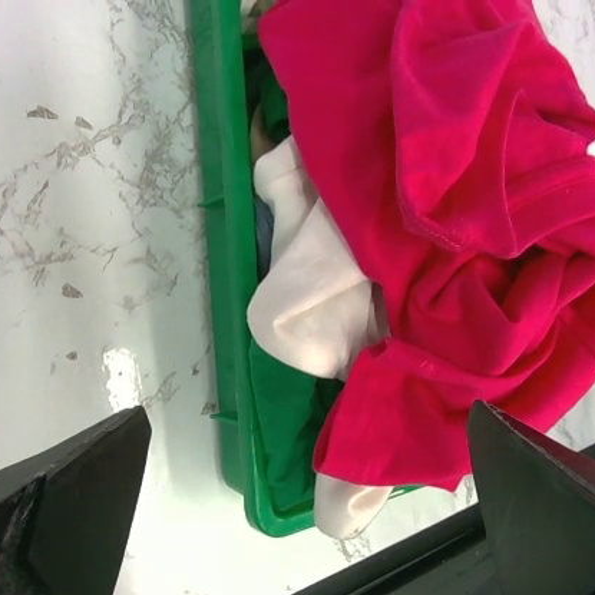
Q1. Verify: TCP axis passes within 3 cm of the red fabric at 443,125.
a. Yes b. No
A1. b. No

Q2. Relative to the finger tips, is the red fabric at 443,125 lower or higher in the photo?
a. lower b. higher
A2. b. higher

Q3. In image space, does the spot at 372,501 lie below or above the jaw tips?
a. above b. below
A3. b. below

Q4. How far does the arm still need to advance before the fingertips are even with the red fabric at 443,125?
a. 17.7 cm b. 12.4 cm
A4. b. 12.4 cm

